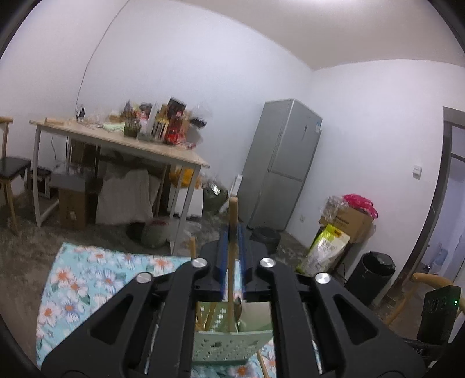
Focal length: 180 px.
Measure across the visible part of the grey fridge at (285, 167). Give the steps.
Real span ≈ 84.4 cm
Edge pixels: (247, 155), (307, 175)
Span in pixels = √((307 − 247)² + (175 − 155)²) = 63 px
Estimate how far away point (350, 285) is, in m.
1.100
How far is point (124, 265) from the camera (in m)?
0.343
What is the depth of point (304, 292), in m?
0.066
